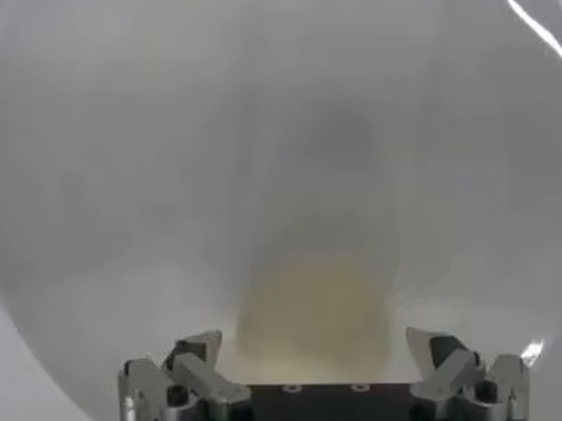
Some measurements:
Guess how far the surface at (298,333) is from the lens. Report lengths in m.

About 0.247 metres

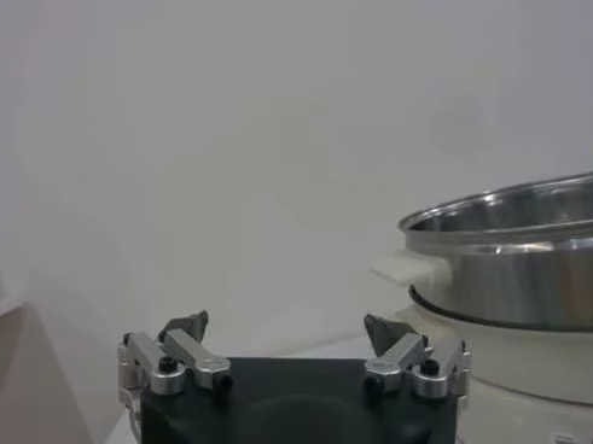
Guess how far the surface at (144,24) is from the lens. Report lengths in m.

About 0.636 metres

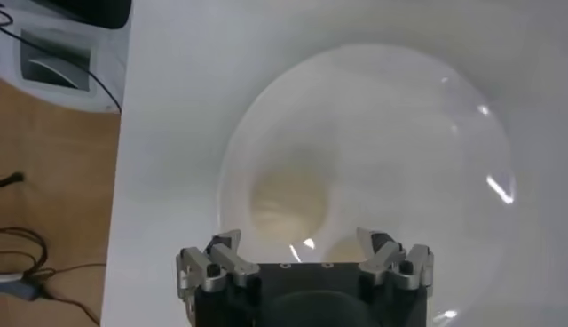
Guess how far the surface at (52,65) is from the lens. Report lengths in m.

About 0.748 metres

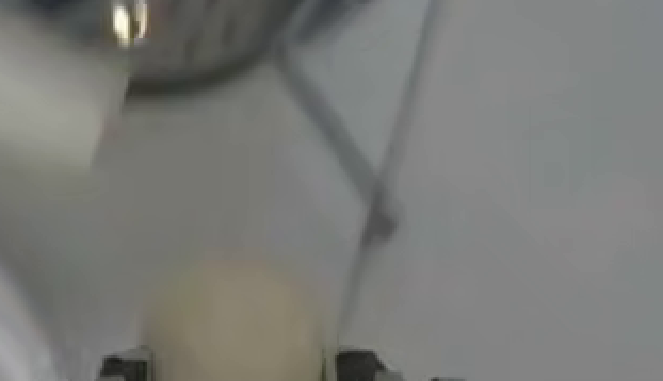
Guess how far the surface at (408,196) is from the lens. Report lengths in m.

About 0.576 metres

